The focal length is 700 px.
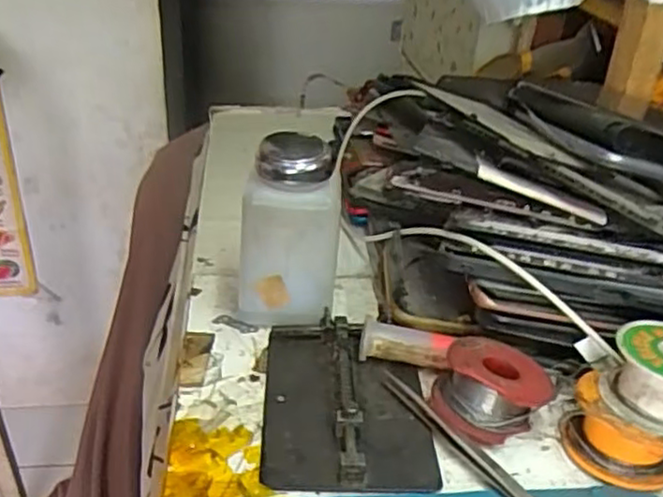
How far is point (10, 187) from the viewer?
1.488 m

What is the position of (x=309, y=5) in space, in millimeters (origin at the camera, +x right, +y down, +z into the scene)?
(-67, -730, 2184)

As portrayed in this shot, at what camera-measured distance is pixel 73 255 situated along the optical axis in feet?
5.108

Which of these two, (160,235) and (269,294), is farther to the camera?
(160,235)

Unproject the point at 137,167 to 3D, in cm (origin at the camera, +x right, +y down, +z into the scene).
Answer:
(-40.1, -16.5, 145.9)

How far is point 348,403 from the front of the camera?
0.319 meters

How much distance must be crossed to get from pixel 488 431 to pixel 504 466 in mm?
19

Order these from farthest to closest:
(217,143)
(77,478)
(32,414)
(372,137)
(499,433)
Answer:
(32,414) → (77,478) → (217,143) → (372,137) → (499,433)

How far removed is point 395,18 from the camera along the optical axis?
2.117 metres

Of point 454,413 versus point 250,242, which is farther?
point 250,242

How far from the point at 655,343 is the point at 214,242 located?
0.309 metres

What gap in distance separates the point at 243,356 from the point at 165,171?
0.849 metres

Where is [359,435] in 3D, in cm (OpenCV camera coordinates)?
(1.3, 8.7, 32.0)

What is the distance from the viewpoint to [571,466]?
1.040 feet

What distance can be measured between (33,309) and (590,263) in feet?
4.805

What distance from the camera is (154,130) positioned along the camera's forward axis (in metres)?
1.430

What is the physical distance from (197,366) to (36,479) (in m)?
1.371

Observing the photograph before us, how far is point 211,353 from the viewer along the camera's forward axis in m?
0.375

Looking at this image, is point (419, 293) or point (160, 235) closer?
point (419, 293)

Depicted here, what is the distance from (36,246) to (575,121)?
1363 millimetres

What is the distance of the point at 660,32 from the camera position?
464 millimetres

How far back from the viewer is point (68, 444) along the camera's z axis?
1728mm

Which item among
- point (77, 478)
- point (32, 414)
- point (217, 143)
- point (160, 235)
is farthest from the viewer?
point (32, 414)
